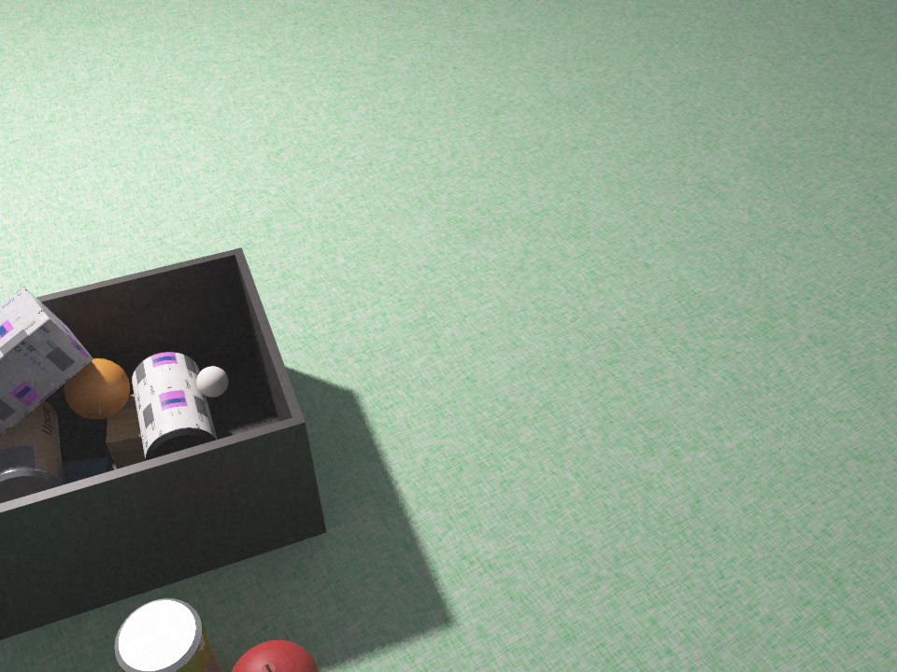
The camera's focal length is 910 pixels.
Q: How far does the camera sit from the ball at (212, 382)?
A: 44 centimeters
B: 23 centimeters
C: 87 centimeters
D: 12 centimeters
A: C
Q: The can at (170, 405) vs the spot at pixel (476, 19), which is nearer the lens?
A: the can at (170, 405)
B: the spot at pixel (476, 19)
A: A
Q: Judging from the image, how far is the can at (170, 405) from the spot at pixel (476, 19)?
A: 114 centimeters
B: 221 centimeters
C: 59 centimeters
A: A
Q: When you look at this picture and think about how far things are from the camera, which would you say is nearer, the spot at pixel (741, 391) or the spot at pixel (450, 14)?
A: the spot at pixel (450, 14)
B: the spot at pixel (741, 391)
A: B
